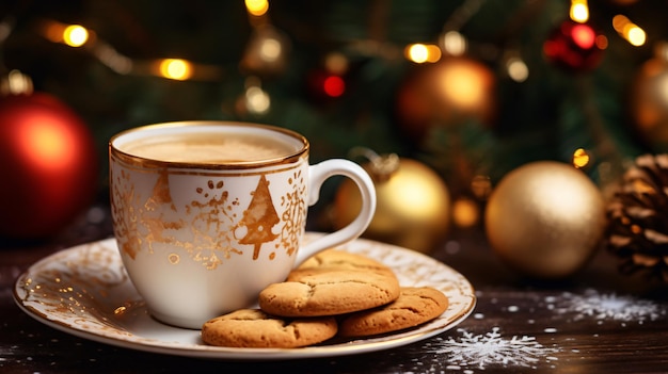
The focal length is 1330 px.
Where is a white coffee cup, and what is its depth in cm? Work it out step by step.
Location: (218, 213)
Endpoints: (115, 232), (371, 181)
Apparent span = sqrt((371 - 115)^2 + (232 - 181)^2) = 261 px
Actual span: about 10.8 cm
Distance from the camera = focal length * actual span / apparent span = 1330 * 10.8 / 261 = 55.0 cm
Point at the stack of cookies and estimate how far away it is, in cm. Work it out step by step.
Location: (328, 305)
Endpoints: (202, 328), (441, 292)
Apparent span = sqrt((441 - 202)^2 + (328 - 292)^2) = 242 px
Actual span: about 9.7 cm
Distance from the camera = focal length * actual span / apparent span = 1330 * 9.7 / 242 = 53.3 cm
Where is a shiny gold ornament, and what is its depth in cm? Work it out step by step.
Location: (545, 220)
Endpoints: (486, 229), (604, 209)
Apparent span = sqrt((604 - 486)^2 + (229 - 209)^2) = 120 px
Actual span: about 5.8 cm
Distance from the camera = focal length * actual span / apparent span = 1330 * 5.8 / 120 = 64.3 cm
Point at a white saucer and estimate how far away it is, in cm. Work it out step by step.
Location: (129, 325)
Endpoints: (17, 303), (472, 306)
Apparent span = sqrt((472 - 17)^2 + (306 - 303)^2) = 455 px
Actual span: about 19.7 cm
Distance from the camera = focal length * actual span / apparent span = 1330 * 19.7 / 455 = 57.6 cm
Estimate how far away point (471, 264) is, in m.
0.693
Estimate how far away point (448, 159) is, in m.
0.751
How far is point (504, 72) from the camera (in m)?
0.785
